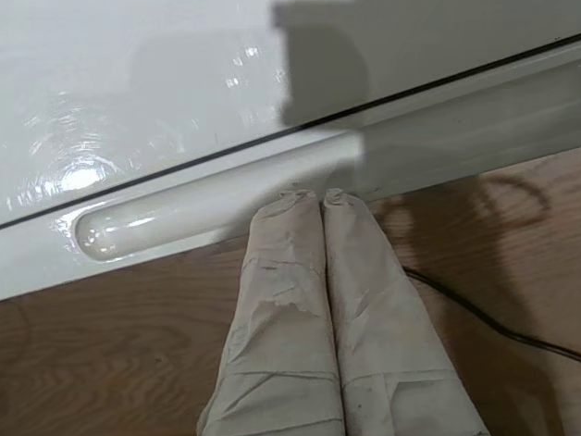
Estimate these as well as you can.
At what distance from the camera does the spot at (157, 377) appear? 88.5 cm.
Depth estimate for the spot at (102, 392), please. 92.7 cm.
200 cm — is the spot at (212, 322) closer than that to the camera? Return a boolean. True
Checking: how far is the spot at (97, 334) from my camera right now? 89.1 cm.
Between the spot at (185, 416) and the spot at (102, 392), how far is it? 14.6 cm.
